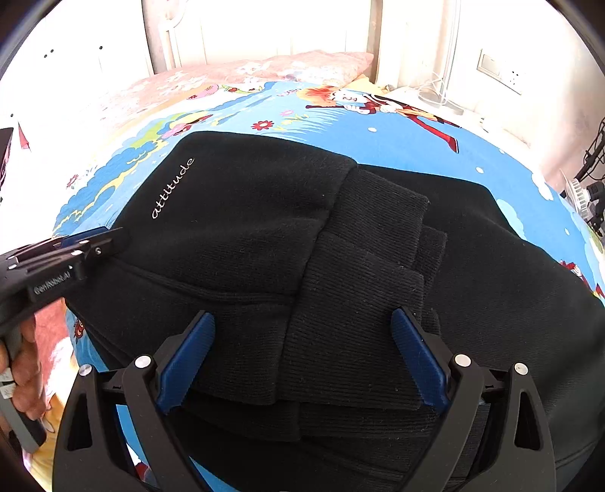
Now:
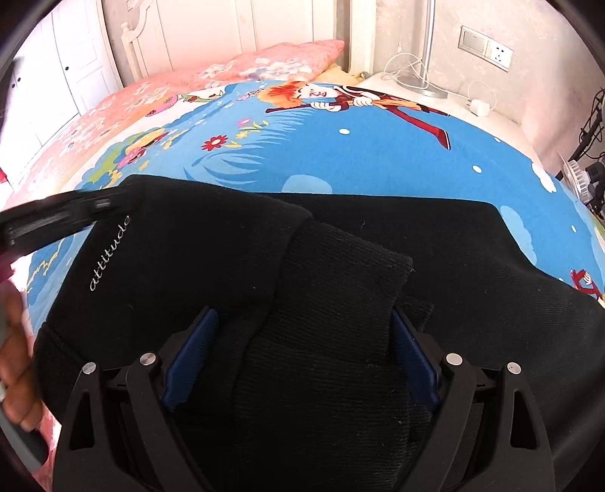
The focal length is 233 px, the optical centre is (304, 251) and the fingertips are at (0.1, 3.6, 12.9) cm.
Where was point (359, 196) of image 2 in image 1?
[385, 168]
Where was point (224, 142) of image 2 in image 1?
[271, 125]
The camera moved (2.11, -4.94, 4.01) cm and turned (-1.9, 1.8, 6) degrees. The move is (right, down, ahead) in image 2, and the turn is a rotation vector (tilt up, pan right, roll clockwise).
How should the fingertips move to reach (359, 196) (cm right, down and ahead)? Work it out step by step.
Match in image 1: (385, 168)
Lens distortion: too large to triangulate
Estimated depth ≈ 14.4 cm
Right of the camera = (x − centre x) × depth / focal length = (359 − 304) × 14.4 / 233 = 3.4 cm
Down from the camera = (y − centre y) × depth / focal length = (196 − 251) × 14.4 / 233 = -3.4 cm
Offset = (right, down, depth) − fingertips = (3.4, -3.4, 14.4) − (0.1, 3.6, 12.9) = (3.3, -7.0, 1.5) cm
Would closing now pinch that exact spot? no
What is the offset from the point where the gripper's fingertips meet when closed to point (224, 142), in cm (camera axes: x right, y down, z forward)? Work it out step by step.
Match in image 1: (271, 125)
Lens distortion: too large to triangulate
Estimated depth ≈ 24.6 cm
Right of the camera ≈ -9.6 cm
Down from the camera ≈ -13.1 cm
Offset = (right, down, depth) − fingertips = (-9.6, -13.1, 24.6) − (0.1, 3.6, 12.9) = (-9.7, -16.7, 11.7) cm
Would closing now pinch that exact spot? no
